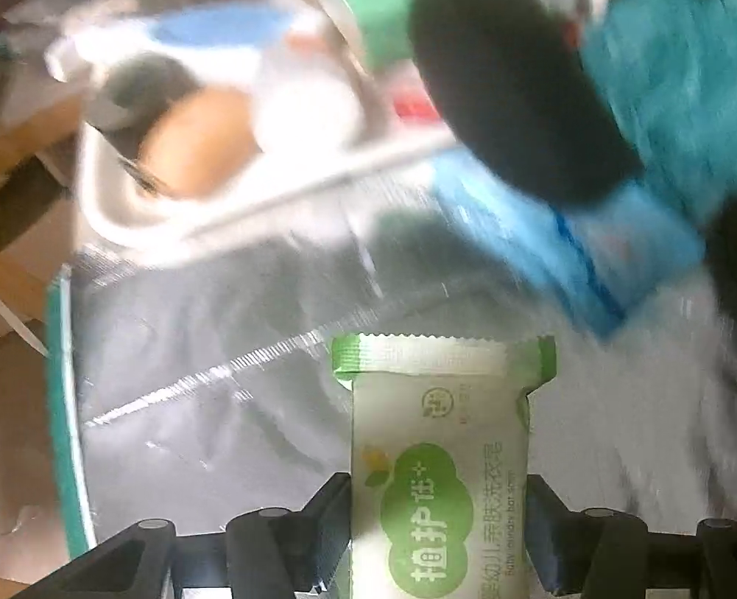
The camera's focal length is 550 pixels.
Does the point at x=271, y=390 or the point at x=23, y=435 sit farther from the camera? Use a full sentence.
In this photo, of the point at x=271, y=390 and the point at x=23, y=435, the more distant one is the point at x=23, y=435.
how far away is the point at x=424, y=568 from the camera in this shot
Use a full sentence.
Along the camera's viewing axis, the point at x=424, y=568 is 108 millimetres out.
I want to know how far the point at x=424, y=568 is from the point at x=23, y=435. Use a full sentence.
A straight line from the point at x=424, y=568 to the point at x=23, y=435 would be 867 millimetres long.
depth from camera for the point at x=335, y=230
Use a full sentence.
The z-distance from the camera to the point at x=335, y=230 is 280 millimetres.
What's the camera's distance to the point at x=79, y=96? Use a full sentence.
Relative to the camera, the point at x=79, y=96 sits at a depth of 526 millimetres.
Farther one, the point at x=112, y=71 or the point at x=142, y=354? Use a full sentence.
Ranking the point at x=112, y=71 and the point at x=142, y=354 by depth, the farther comes out as the point at x=112, y=71.
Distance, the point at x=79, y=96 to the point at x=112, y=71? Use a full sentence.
The segment joining the point at x=79, y=96 and the point at x=112, y=71 has a length of 288 millimetres.
